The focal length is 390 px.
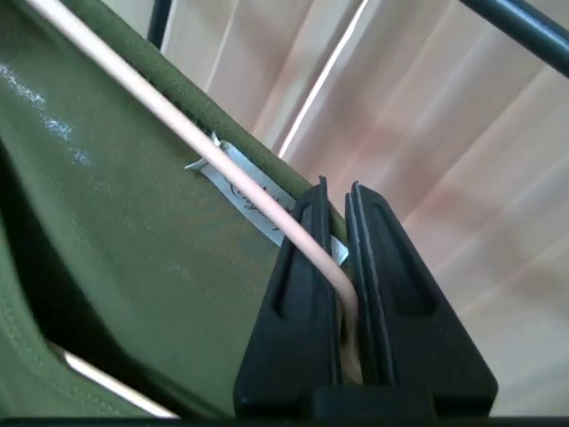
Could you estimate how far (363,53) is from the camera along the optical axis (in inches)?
21.36

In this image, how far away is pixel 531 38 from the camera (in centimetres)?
23.5

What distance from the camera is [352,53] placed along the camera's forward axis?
0.552 meters

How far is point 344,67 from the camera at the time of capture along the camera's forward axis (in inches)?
22.36

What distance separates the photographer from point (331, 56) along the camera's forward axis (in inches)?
22.50

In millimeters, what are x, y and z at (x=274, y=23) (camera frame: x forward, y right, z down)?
(595, -14, -294)

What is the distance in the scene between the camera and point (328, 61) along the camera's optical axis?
578 millimetres

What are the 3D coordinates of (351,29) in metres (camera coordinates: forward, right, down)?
(0.535, 0.095, -0.260)

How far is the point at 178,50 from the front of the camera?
2.404 ft

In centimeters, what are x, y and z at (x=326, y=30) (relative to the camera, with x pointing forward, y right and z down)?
(55.7, 6.2, -26.8)

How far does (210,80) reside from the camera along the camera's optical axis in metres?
0.724

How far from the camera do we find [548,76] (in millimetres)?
430
